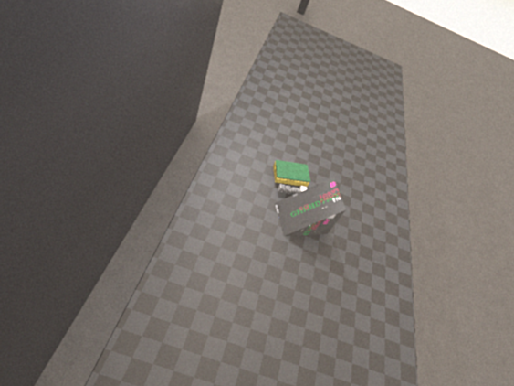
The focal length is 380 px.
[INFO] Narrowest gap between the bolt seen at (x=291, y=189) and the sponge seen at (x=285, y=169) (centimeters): 1.6 cm
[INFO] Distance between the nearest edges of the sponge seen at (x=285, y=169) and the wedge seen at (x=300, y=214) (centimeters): 5.5 cm
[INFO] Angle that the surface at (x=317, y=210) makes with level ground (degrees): 42 degrees
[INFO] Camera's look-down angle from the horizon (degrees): 49 degrees
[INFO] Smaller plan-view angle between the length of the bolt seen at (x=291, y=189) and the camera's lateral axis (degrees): 4 degrees
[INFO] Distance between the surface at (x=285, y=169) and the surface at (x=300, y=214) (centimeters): 16.0 cm
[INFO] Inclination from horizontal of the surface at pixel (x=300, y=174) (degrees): 0 degrees
